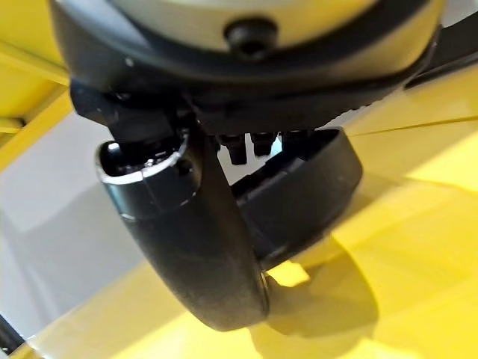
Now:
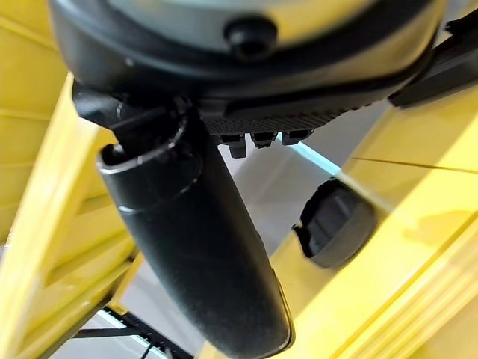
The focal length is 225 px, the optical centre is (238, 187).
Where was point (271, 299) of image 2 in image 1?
on the gripper
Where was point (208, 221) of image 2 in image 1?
on the gripper
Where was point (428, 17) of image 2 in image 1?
on the gripper
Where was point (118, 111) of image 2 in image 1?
on the gripper
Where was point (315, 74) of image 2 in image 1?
on the gripper
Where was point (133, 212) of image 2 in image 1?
on the gripper
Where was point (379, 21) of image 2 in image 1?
on the gripper
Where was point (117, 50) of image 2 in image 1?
on the gripper
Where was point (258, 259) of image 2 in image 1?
on the gripper
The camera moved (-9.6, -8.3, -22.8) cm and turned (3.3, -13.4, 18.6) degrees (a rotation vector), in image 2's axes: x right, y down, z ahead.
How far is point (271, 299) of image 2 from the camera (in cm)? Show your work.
In image 1: it moves with the camera, so can't triangulate
Depth ≈ 8.2 cm
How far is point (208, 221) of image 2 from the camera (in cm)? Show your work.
In image 1: it moves with the camera, so can't triangulate
Depth ≈ 6.2 cm
